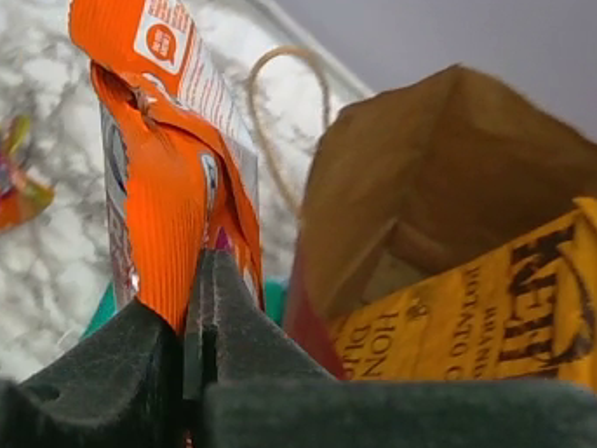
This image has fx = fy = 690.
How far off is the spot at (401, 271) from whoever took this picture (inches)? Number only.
27.1
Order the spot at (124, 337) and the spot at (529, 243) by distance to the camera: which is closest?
spot at (124, 337)
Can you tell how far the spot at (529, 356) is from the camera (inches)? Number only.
16.1
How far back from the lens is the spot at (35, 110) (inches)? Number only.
27.4
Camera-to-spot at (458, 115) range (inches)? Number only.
20.3
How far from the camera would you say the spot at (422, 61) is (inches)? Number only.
28.7
